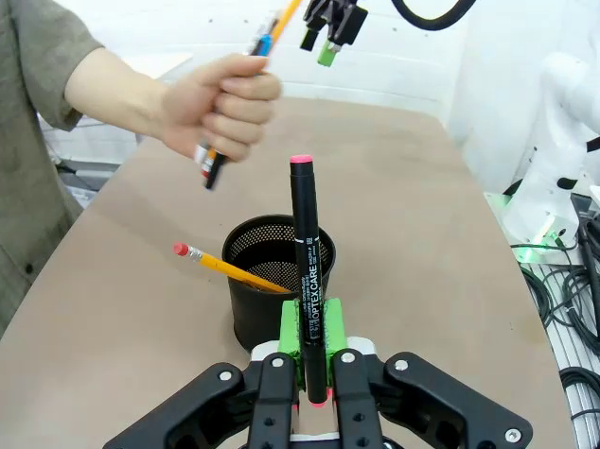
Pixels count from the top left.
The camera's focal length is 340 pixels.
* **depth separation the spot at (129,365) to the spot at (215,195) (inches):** 7.3
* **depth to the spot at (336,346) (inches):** 4.3
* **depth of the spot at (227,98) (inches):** 10.1
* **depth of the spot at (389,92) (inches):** 60.7
